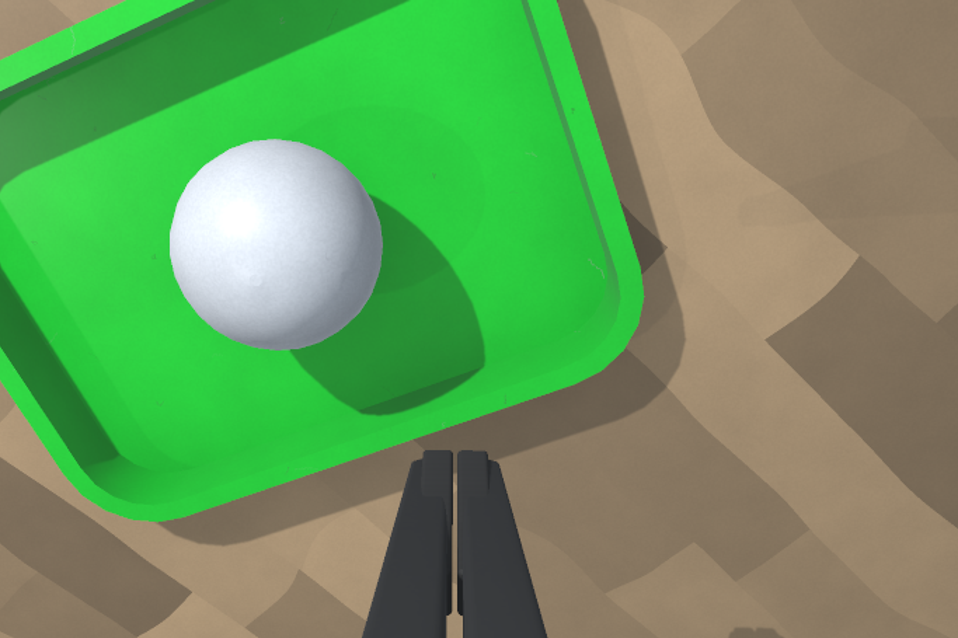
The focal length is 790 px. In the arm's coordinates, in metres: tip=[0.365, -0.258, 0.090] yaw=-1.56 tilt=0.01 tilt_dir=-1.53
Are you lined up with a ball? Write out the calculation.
Ball: pixel (275, 244)
Going straight down, the gripper lands at: (451, 272)
Error right in the image ≈ -0.042 m
Error up in the image ≈ 0.025 m
Image right, in the arm's axes = (cos(yaw), sin(yaw)) = (cos(-1.56), sin(-1.56)) = (0.011, -1.000)
Image up, in the arm's axes = (-sin(yaw), cos(yaw)) = (1.000, 0.011)
Move = error right × image right + error up × image up = -0.042 × (0.011, -1.000) + 0.025 × (1.000, 0.011) = (0.025, 0.042) m
New position = tip + move = (0.365, -0.258) + (0.025, 0.042) = (0.390, -0.216) m
Length of the move = √(0.025² + 0.042²) = 0.049 m
Lined up (within 0.02 m)? 0.049 ≥ 0.02, so no
